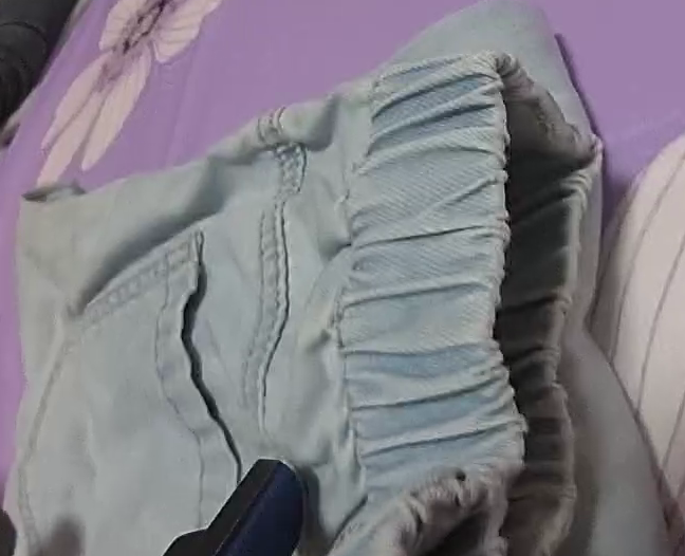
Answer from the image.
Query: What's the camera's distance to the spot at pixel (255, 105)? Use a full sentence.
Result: The spot at pixel (255, 105) is at a depth of 10.5 inches.
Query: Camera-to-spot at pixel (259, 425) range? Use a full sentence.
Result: The distance between the lens and the spot at pixel (259, 425) is 5.7 inches.
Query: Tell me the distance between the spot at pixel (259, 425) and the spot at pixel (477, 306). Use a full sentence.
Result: The 3D distance between the spot at pixel (259, 425) and the spot at pixel (477, 306) comes to 2.7 inches.
